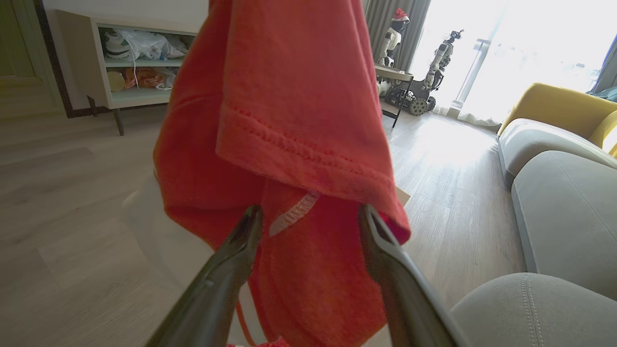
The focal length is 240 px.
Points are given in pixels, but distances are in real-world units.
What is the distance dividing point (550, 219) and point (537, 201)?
20.3 centimetres

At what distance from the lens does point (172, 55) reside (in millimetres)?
1384

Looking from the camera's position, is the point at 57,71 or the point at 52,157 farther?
the point at 57,71

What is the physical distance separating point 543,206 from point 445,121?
239.4 cm

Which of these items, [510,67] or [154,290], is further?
[510,67]

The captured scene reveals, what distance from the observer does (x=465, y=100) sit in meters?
3.222

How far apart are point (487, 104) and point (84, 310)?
4029mm

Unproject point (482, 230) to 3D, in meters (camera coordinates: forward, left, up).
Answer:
(1.080, -0.789, -0.256)

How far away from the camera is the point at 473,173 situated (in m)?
1.644

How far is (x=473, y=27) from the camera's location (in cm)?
297.1

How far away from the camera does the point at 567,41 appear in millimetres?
2522

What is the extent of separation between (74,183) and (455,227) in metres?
1.521

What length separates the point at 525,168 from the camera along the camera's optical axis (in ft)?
4.449

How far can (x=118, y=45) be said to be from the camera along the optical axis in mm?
1177

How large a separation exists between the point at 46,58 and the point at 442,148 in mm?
2601

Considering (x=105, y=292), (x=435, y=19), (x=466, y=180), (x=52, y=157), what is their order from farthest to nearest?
(x=435, y=19) > (x=466, y=180) > (x=52, y=157) > (x=105, y=292)

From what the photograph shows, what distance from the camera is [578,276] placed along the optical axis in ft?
1.971

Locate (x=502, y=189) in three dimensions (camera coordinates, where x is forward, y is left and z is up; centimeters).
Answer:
(152.8, -125.3, -10.4)

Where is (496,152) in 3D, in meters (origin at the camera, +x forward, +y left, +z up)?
(2.224, -1.759, 0.196)

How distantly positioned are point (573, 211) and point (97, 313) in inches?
53.59

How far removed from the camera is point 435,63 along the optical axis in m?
2.797

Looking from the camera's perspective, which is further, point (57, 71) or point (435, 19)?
point (435, 19)

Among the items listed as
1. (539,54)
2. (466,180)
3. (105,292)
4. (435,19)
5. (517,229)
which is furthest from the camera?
(435,19)
